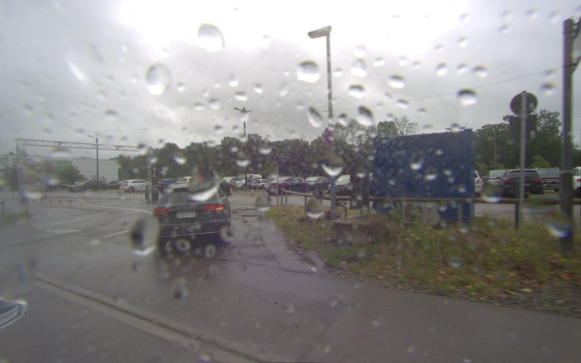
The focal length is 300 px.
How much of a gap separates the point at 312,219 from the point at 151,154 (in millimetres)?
15655

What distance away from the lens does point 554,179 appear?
18216 mm

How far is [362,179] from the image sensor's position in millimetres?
6657

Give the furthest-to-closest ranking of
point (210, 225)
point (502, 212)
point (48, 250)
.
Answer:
1. point (502, 212)
2. point (48, 250)
3. point (210, 225)

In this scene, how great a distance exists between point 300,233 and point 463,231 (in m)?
3.42

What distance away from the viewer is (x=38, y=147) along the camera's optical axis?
14.4m

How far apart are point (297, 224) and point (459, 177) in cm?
428

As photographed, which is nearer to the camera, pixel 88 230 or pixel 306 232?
pixel 306 232

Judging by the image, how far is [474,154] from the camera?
8.17m

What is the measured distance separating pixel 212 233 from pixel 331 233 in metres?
2.53

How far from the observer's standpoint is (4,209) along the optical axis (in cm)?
1337

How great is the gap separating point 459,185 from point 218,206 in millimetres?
5772

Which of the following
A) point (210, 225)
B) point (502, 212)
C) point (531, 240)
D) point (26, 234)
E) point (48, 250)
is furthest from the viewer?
point (502, 212)

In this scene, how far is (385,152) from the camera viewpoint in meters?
8.25

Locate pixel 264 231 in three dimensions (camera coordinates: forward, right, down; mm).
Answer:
(8442, -743, 1222)

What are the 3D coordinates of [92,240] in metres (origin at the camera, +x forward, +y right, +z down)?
(7.92, -5.29, 1.36)

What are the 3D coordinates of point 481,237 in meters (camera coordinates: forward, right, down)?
(5.40, 3.46, 0.88)

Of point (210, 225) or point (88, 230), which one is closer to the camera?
point (210, 225)

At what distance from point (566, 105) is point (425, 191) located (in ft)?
12.2

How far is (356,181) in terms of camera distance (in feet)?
21.6

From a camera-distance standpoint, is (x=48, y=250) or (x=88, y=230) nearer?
(x=48, y=250)

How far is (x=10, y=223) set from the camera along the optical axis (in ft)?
37.1

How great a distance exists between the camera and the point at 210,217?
250 inches
